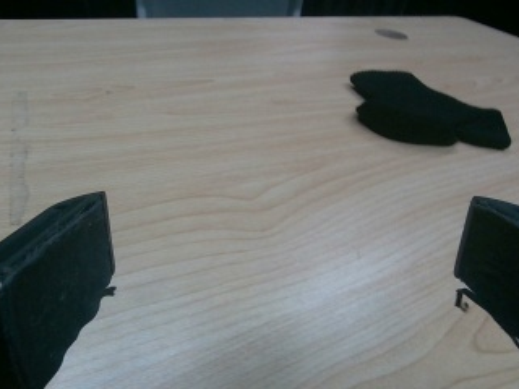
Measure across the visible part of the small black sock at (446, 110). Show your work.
Actual span ≈ 11.6 cm
Edges: (362, 104), (501, 114)
Span in pixels = √((501 - 362)² + (114 - 104)²) = 139 px
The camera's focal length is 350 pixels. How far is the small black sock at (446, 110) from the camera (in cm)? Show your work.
Depth = focal length × actual span / span in pixels = 350 × 11.6 / 139 = 29.2 cm
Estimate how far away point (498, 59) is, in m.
0.486
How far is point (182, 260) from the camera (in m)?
0.168
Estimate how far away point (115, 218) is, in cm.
18.5
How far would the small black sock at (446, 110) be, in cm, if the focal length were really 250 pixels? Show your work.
Depth = focal length × actual span / span in pixels = 250 × 11.6 / 139 = 20.9 cm
